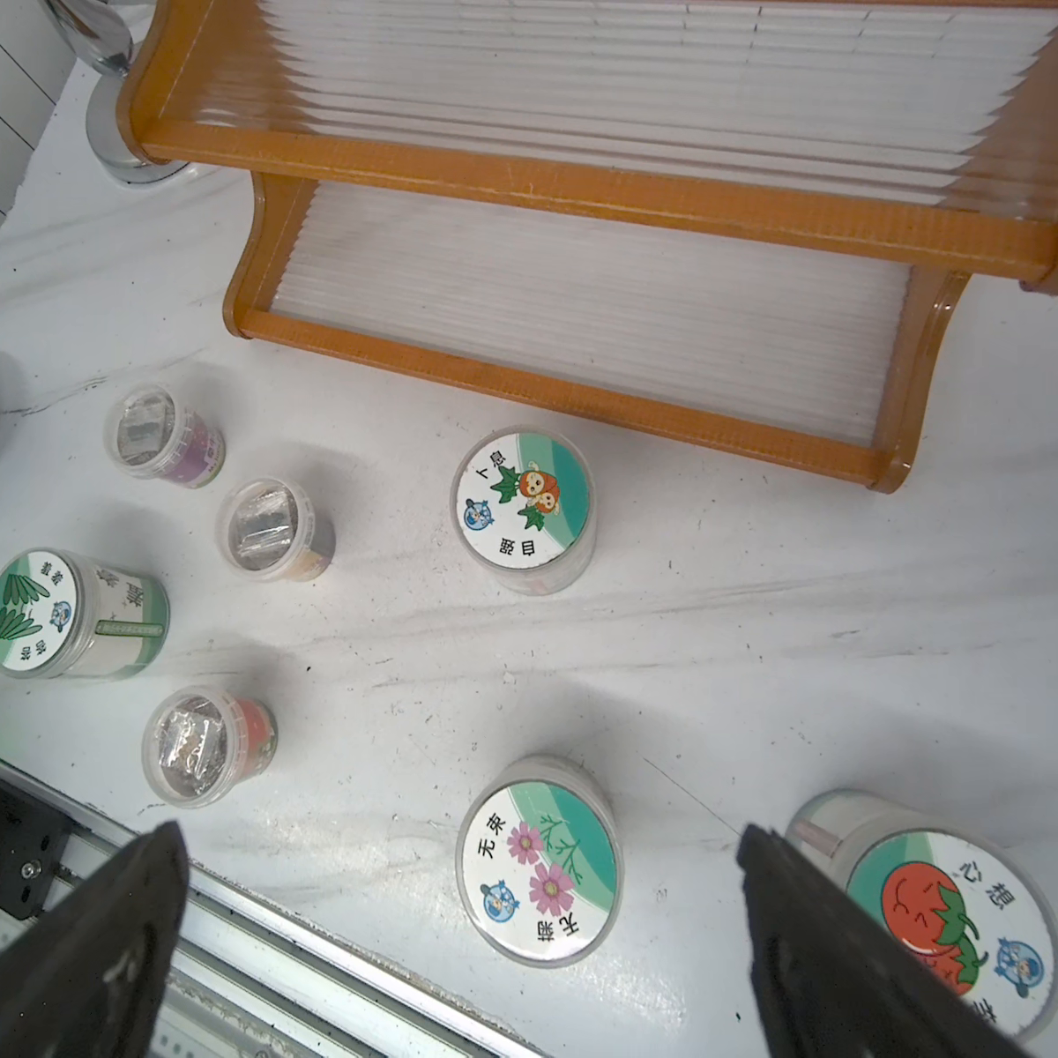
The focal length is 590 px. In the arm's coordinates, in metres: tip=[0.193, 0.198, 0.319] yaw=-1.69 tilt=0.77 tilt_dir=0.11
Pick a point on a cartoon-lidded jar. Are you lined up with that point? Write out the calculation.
Cartoon-lidded jar: pixel (525, 516)
Spot straight below the gripper: (556, 761)
Gap right in the picture ≈ -0.011 m
Gap up in the picture ≈ 0.124 m
Picture right, in the arm's axes = (cos(yaw), sin(yaw)) = (cos(-1.69), sin(-1.69)) = (-0.119, -0.993)
Picture up, in the arm's axes = (-sin(yaw), cos(yaw)) = (0.993, -0.119)
Move = gap right × picture right + gap up × picture up = -0.011 × (-0.119, -0.993) + 0.124 × (0.993, -0.119) = (0.124, -0.004) m
New position = tip + move = (0.193, 0.198) + (0.124, -0.004) = (0.317, 0.194) m
Length of the move = √(0.124² + (-0.004)²) = 0.124 m
Lined up (within 0.02 m)? 0.124 ≥ 0.02, so no
